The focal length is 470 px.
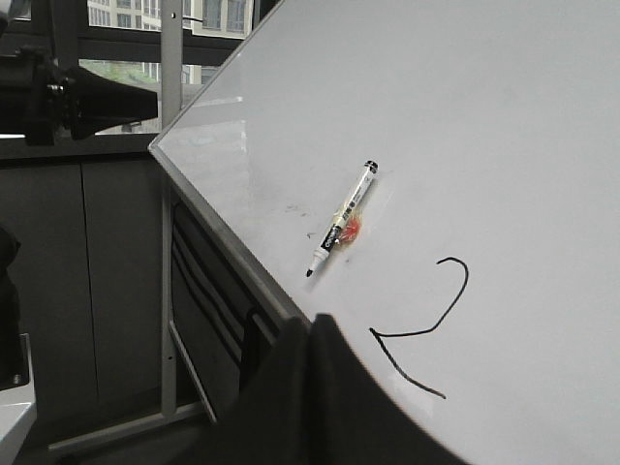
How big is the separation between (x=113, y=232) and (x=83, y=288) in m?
0.15

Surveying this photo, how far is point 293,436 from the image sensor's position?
0.07 m

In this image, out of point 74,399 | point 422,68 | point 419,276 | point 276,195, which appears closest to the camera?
point 419,276

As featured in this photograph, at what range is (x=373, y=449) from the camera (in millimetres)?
63

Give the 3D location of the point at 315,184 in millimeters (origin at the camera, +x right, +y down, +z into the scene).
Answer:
(2, -45, 560)

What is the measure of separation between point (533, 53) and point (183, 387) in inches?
47.68

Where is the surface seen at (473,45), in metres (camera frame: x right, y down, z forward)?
(0.173, -0.192, 0.518)

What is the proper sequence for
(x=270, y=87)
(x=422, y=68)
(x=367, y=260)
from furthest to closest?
(x=270, y=87), (x=422, y=68), (x=367, y=260)

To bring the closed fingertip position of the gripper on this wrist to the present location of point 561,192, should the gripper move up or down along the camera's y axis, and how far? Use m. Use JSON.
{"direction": "up", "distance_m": 0.055}

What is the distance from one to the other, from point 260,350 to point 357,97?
372mm

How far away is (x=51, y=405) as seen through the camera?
3.973ft

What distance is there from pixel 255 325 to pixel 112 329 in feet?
2.28

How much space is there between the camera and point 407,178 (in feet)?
1.56

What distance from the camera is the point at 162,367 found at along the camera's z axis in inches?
49.66

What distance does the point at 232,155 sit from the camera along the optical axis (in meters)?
0.72

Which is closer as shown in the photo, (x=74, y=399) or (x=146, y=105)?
(x=146, y=105)

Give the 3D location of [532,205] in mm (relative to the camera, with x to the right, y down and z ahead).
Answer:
(172, -13, 377)

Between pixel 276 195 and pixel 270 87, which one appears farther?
pixel 270 87

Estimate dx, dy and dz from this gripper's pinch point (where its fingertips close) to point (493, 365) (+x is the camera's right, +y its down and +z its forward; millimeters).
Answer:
(124, 67, 213)

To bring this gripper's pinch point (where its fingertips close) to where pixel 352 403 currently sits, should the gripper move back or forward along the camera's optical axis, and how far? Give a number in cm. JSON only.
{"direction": "back", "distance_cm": 4.2}

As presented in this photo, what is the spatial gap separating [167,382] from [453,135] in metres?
1.10

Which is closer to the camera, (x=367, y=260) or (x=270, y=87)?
(x=367, y=260)

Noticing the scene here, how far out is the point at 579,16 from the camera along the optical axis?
0.45 m

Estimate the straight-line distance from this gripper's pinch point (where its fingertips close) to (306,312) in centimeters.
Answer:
35.0

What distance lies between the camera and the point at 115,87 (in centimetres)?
39.6

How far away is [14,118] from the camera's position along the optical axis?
1.169 feet

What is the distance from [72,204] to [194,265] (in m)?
0.34
